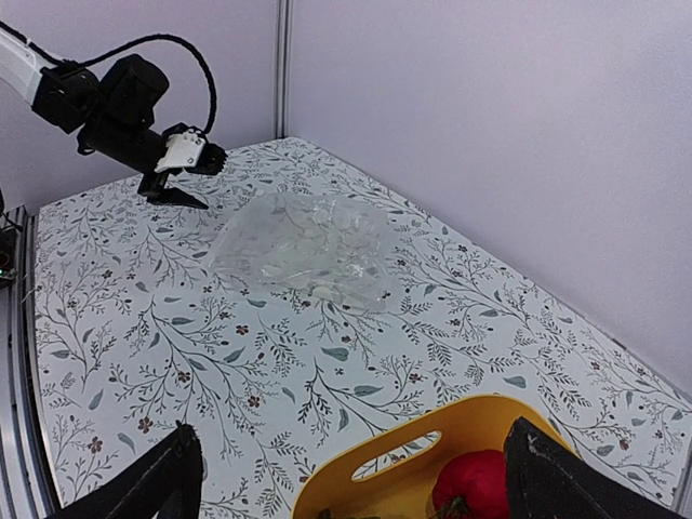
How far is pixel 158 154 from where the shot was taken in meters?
0.414

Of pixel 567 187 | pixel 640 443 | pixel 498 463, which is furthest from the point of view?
pixel 567 187

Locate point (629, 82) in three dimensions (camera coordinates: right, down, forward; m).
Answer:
(0.376, -0.233, 0.352)

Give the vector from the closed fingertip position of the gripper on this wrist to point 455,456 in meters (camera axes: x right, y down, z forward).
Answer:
(0.099, 0.132, 0.203)

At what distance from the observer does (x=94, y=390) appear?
1.105ft

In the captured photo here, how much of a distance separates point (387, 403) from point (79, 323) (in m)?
0.418

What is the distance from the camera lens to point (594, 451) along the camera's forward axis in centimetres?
32.2

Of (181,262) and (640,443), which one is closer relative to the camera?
(640,443)

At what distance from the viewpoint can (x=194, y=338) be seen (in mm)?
420

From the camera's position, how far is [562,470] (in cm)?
6.2

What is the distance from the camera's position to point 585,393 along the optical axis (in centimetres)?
39.0

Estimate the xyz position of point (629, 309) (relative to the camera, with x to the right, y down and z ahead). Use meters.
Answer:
(0.439, 0.082, 0.453)

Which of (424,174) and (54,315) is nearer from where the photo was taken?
(54,315)

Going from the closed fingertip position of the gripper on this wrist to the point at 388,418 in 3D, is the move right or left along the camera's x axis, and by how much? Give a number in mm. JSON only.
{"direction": "right", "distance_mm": 42}

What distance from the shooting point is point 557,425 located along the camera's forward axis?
0.354m

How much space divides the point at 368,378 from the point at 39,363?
42.3cm

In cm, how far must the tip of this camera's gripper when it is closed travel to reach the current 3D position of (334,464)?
14.8

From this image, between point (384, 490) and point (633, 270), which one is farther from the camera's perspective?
point (633, 270)

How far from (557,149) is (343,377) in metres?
0.443

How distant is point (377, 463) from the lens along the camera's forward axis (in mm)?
319

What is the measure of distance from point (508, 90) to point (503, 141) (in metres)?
0.085

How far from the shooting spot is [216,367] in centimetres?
39.2

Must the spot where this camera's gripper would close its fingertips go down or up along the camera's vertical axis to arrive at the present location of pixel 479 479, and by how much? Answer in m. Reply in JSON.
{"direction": "down", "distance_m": 0.120}

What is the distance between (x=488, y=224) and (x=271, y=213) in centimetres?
39.0

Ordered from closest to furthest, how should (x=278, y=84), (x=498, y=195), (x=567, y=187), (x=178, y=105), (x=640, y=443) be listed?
(x=640, y=443) < (x=567, y=187) < (x=498, y=195) < (x=178, y=105) < (x=278, y=84)

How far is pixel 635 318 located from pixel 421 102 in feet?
1.744

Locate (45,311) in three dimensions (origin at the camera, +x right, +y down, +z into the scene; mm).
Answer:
(-443, 80, 412)
